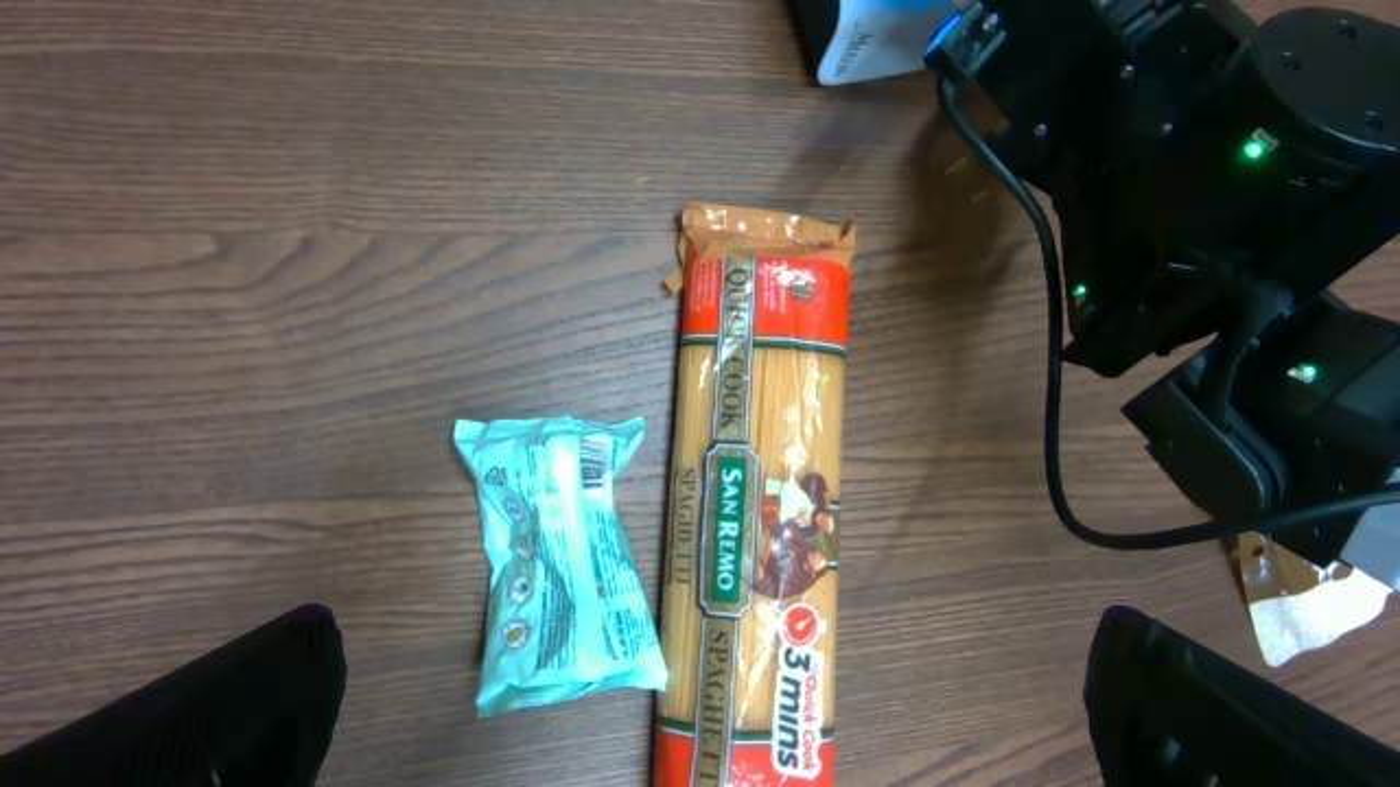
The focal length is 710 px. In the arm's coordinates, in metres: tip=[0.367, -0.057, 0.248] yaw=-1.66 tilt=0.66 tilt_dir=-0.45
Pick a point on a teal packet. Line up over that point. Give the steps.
Teal packet: at (572, 626)
Going straight down, the gripper lands at: (562, 550)
Gap right in the picture ≈ 0.006 m
Gap up in the picture ≈ -0.032 m
Picture right, in the arm's axes = (cos(yaw), sin(yaw)) = (cos(-1.66), sin(-1.66)) = (-0.089, -0.996)
Picture up, in the arm's axes = (-sin(yaw), cos(yaw)) = (0.996, -0.089)
Move = gap right × picture right + gap up × picture up = 0.006 × (-0.089, -0.996) + (-0.032) × (0.996, -0.089) = (-0.032, -0.003) m
Goal = tip + move = (0.367, -0.057) + (-0.032, -0.003) = (0.335, -0.060) m
Length of the move = √((-0.032)² + (-0.003)²) = 0.032 m
Lined up already (within 0.02 m)? 0.032 ≥ 0.02, so no
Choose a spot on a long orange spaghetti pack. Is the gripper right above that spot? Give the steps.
Long orange spaghetti pack: at (747, 707)
Going straight down, the gripper lands at: (562, 550)
Gap right in the picture ≈ 0.082 m
Gap up in the picture ≈ -0.067 m
Picture right, in the arm's axes = (cos(yaw), sin(yaw)) = (cos(-1.66), sin(-1.66)) = (-0.089, -0.996)
Picture up, in the arm's axes = (-sin(yaw), cos(yaw)) = (0.996, -0.089)
Move = gap right × picture right + gap up × picture up = 0.082 × (-0.089, -0.996) + (-0.067) × (0.996, -0.089) = (-0.074, -0.076) m
Goal = tip + move = (0.367, -0.057) + (-0.074, -0.076) = (0.293, -0.133) m
Length of the move = √((-0.074)² + (-0.076)²) = 0.106 m
Lined up (within 0.02 m)? 0.106 ≥ 0.02, so no
